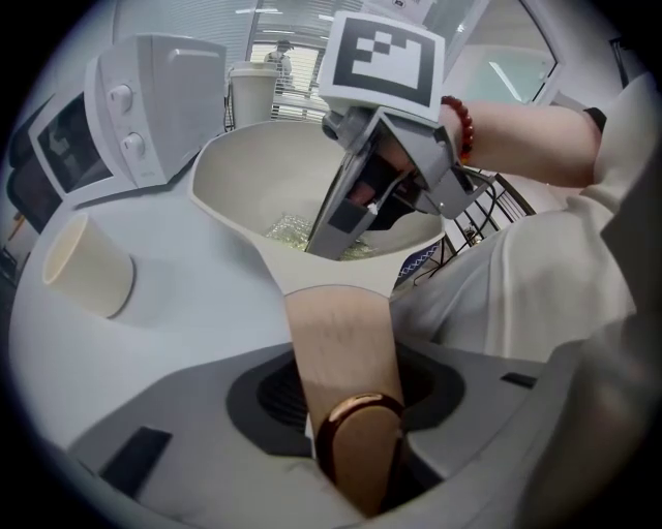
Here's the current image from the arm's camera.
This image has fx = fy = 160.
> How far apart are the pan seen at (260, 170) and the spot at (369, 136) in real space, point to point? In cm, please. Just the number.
21.8
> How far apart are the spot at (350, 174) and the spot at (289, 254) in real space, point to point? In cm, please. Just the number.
6.1
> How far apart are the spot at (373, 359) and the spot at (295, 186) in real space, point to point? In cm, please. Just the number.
28.0
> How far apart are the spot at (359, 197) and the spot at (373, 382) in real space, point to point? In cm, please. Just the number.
10.9
